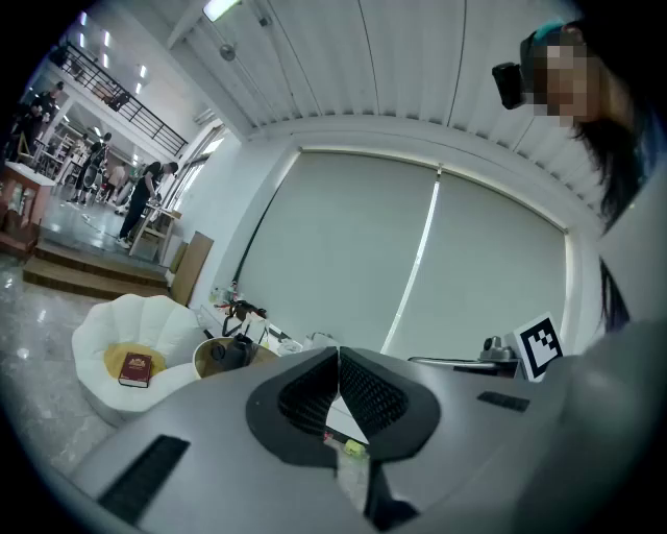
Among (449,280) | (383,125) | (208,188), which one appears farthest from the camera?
(208,188)

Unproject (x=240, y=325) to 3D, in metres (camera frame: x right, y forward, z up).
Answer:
(-0.862, 1.256, -0.523)

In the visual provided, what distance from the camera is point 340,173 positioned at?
1.564 m

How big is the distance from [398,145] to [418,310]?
161.5 centimetres

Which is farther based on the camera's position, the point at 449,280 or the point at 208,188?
the point at 208,188

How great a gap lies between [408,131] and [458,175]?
65.8cm

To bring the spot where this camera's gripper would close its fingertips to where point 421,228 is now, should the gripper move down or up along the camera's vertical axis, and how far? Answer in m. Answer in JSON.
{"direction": "up", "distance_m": 0.382}

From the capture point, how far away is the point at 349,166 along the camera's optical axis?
1.554m

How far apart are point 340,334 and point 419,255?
2.933 feet

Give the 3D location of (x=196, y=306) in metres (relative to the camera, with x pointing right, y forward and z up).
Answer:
(-1.631, 1.472, -0.445)

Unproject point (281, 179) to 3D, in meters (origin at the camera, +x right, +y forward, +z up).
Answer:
(-0.685, 1.811, 1.136)

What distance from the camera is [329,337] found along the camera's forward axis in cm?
110.8

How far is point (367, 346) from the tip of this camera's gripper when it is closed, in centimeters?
117.4

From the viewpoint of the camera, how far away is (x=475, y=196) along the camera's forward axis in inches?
43.82

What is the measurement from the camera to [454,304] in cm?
100.7

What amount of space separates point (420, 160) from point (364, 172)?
61.2 centimetres

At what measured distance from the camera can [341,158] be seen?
1.620 metres

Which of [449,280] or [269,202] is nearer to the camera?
[449,280]

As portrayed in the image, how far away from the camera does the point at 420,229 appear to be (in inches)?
47.15

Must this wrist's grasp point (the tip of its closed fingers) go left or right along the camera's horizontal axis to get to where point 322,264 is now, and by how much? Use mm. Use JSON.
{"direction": "left", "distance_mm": 121}

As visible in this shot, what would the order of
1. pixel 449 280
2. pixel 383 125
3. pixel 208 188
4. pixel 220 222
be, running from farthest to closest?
pixel 208 188, pixel 220 222, pixel 383 125, pixel 449 280

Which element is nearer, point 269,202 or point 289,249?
point 289,249

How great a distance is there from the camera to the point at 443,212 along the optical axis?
117.7 cm

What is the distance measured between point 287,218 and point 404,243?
121.9cm

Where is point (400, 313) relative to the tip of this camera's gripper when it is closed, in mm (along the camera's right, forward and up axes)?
(483, 1000, -286)

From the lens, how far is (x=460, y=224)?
1.114 meters

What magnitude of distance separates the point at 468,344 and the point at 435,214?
1092mm
